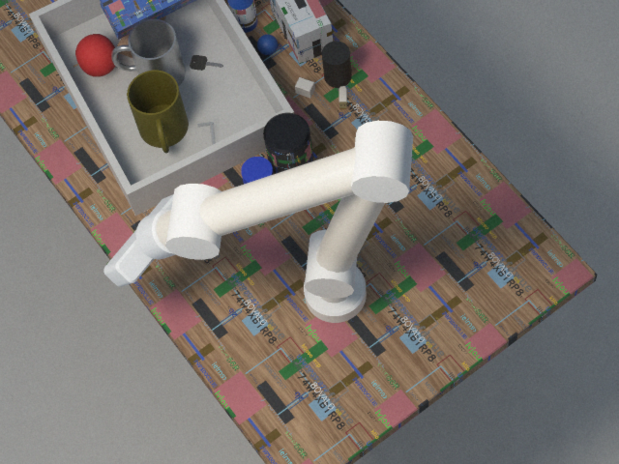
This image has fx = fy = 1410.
How far away does the ball at pixel 267,44 sit from the point where this was shot (meters)? Answer in a sentence.
The ball at pixel 267,44 is at a depth of 2.38 m.
Does the spot at pixel 614,421 appear closer to the camera than the cylinder at pixel 337,64 in this picture?
no
Is it more than 1.2 m from the camera to the mug at pixel 153,44?
yes
